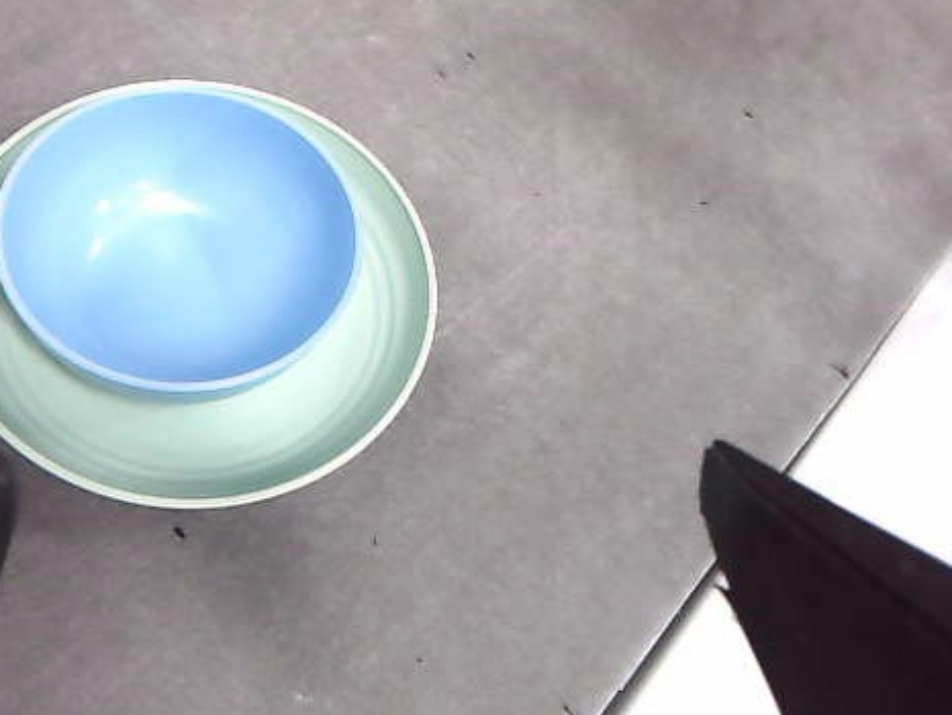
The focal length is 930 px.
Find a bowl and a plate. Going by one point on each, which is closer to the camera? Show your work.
Bowl: at (176, 227), depth ≈ 41.9 cm
Plate: at (258, 442), depth ≈ 35.8 cm
Depths: 35.8 < 41.9
Closer: plate
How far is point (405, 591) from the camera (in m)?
0.35
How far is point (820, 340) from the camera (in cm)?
45.7
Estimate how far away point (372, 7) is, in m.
0.52
